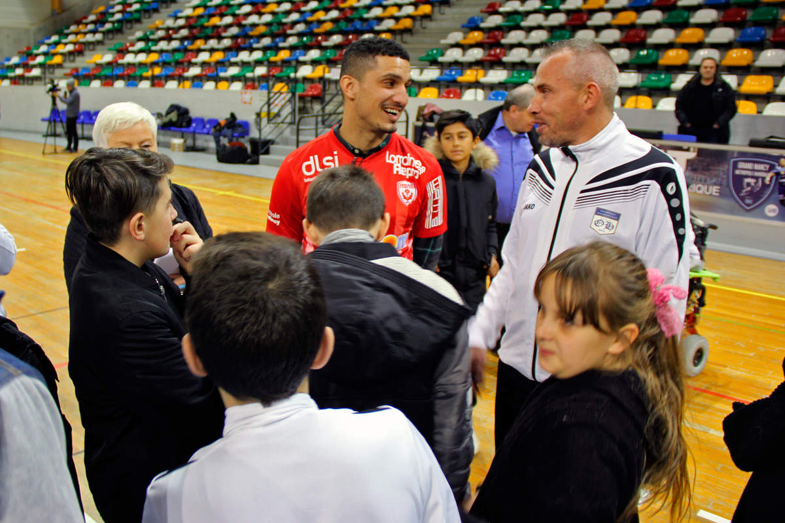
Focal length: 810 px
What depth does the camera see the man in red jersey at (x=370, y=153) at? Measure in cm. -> 240.3
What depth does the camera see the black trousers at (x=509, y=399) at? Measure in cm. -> 218.2
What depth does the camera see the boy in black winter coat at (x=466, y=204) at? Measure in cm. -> 334.9
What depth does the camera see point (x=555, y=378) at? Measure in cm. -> 157.0
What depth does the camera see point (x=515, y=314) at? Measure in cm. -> 213.7
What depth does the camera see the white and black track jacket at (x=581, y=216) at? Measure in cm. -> 201.3
